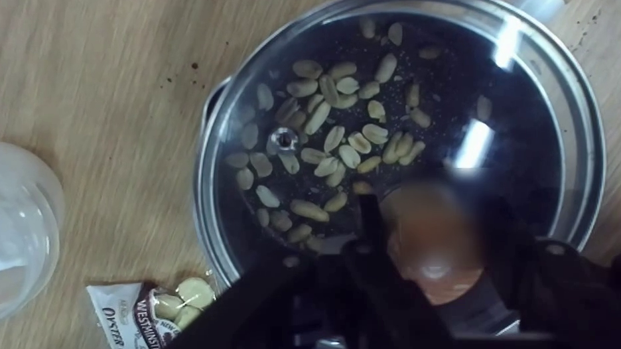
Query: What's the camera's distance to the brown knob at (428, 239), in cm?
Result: 14.5 cm
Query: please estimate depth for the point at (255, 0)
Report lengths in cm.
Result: 25.2 cm
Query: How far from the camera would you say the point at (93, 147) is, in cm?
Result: 27.9 cm
